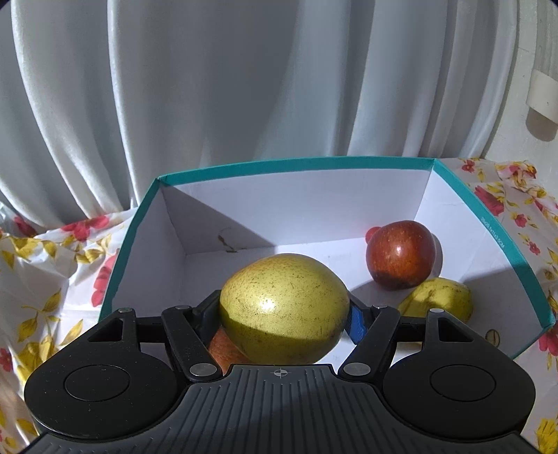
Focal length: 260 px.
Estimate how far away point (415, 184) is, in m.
0.253
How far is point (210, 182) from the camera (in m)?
0.232
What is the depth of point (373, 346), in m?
0.071
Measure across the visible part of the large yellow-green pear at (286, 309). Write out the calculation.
Physical size: about 6.0 cm
Endpoints: (219, 309), (349, 309)
Size in the image = 349 - 219 = 130 px
